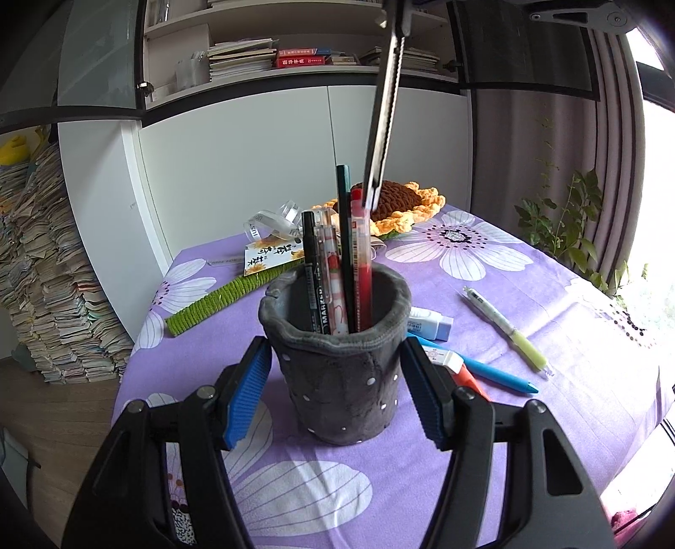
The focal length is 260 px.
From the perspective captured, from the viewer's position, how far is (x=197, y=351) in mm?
223

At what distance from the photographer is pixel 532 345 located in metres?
0.175

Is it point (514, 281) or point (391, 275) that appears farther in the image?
point (514, 281)

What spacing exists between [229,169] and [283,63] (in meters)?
0.329

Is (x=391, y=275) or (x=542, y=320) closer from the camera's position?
(x=391, y=275)

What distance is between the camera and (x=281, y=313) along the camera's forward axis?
0.122 metres

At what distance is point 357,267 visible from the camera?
0.123 meters

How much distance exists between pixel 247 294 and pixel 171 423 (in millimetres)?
247

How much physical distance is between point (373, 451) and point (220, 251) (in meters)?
0.404

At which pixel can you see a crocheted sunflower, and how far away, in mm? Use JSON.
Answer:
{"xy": [405, 203], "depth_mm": 349}

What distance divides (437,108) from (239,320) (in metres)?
0.849

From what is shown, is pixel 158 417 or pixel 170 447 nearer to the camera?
pixel 158 417

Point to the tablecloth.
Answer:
[587, 429]

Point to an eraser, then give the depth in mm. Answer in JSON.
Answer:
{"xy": [430, 324], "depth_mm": 206}

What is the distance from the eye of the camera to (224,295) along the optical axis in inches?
10.80

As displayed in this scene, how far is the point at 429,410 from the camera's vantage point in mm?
77

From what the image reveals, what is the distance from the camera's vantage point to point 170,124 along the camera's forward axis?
1.542 ft

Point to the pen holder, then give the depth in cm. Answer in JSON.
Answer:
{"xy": [338, 363], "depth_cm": 9.8}

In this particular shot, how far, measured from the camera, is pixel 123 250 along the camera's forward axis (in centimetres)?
51.3

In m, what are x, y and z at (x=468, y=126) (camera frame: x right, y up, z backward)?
(0.471, 0.544, -0.742)

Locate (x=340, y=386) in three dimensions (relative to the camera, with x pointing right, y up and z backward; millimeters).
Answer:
(0, -49, -107)
